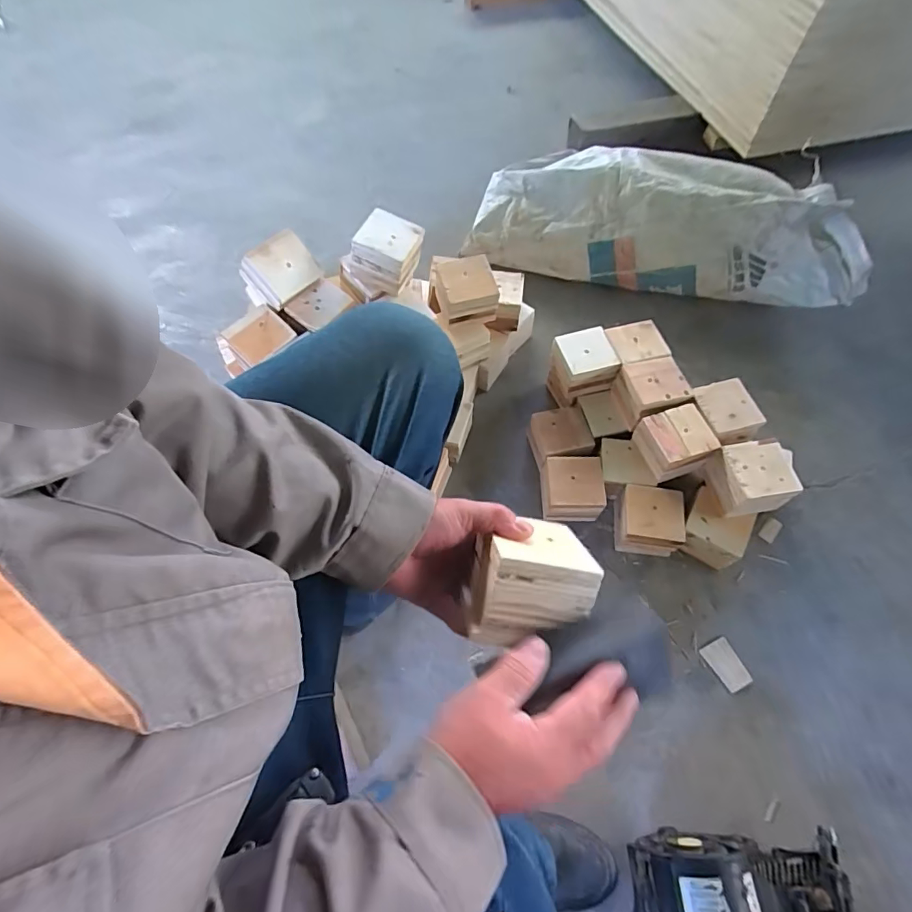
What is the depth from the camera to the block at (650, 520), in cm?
83.8
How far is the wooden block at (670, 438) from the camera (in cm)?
82.0
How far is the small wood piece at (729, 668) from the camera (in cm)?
76.1
